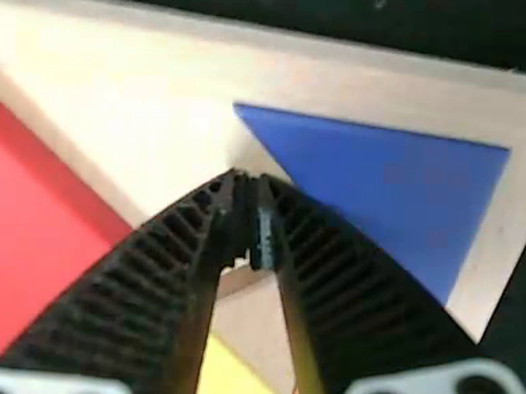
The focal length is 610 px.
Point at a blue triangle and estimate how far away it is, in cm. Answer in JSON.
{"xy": [391, 186], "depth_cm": 11.9}
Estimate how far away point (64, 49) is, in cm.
10.9
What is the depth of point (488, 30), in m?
0.11
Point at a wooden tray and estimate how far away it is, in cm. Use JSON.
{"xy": [271, 53], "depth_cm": 10.7}
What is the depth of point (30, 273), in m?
0.13
